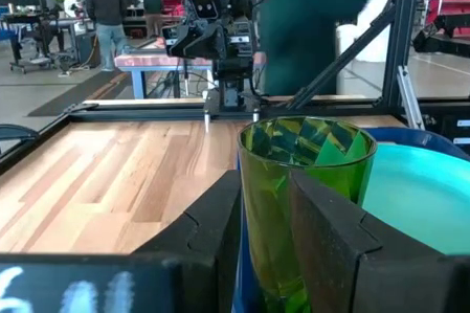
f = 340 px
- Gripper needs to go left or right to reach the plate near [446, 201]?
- Right
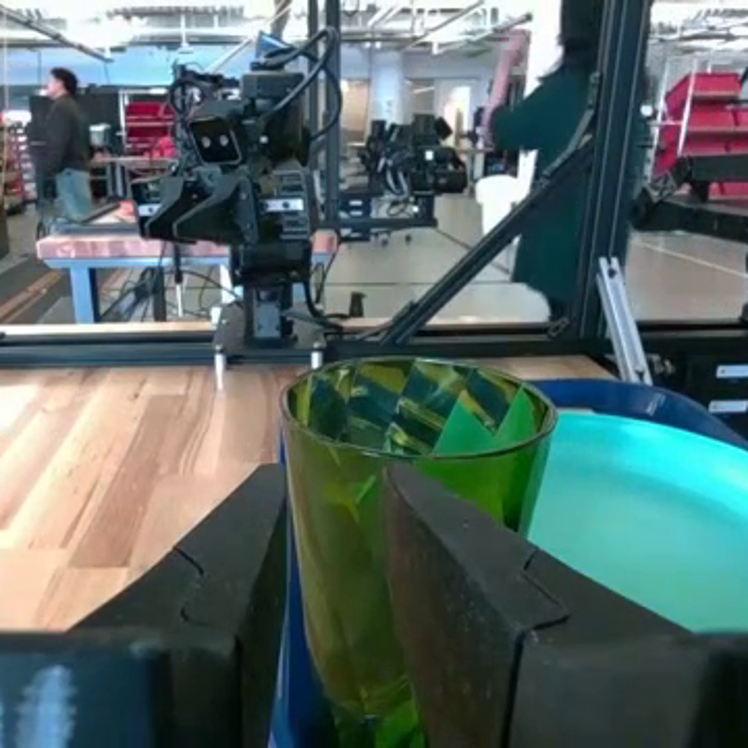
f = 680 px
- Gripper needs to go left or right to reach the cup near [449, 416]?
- Right
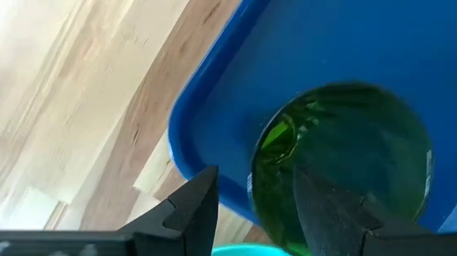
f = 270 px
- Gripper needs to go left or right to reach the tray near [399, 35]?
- Right
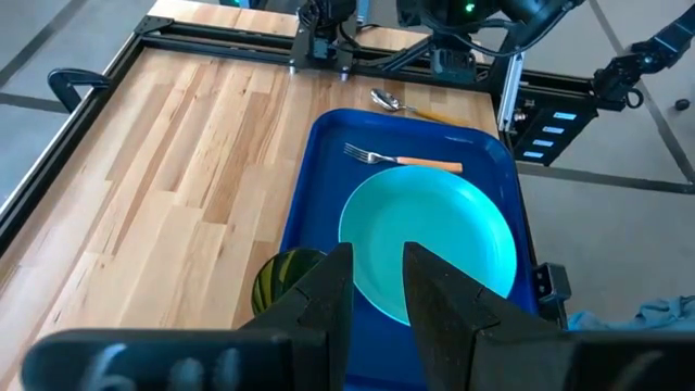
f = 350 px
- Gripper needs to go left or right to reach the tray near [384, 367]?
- Right
